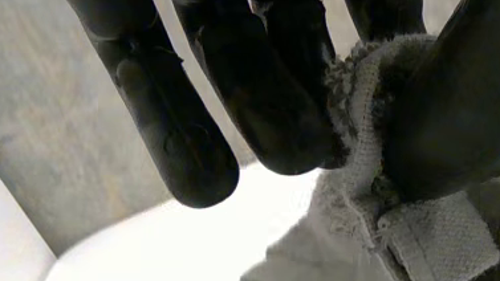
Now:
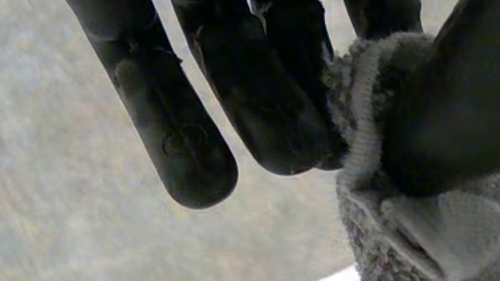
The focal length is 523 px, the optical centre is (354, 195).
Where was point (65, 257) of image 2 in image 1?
[88, 98]
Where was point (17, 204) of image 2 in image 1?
[37, 43]
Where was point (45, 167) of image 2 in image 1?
[59, 4]
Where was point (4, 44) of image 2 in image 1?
out of view
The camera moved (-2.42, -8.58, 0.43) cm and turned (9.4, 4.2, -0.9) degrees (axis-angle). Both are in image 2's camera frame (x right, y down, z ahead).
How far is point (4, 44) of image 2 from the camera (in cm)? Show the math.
In image 1: out of view, so can't triangulate
Estimated depth ≈ 49.8 cm
